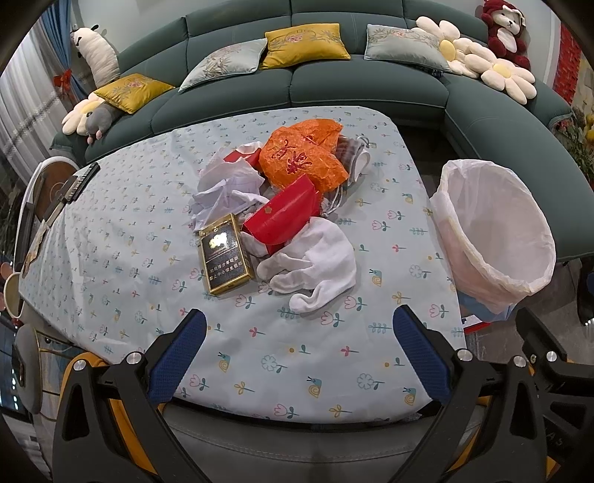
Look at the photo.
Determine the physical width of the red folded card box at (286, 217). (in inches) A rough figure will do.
About 2 in, judging by the image.
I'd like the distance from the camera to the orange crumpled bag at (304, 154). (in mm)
Looks like 281 mm.
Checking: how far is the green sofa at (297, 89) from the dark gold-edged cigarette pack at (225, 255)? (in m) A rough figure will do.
I'd say 0.81 m.
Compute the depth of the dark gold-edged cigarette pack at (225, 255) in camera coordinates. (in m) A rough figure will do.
Close to 0.26 m.
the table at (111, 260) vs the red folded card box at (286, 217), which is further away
The table.
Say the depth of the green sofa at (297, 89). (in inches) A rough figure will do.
30 in, roughly.
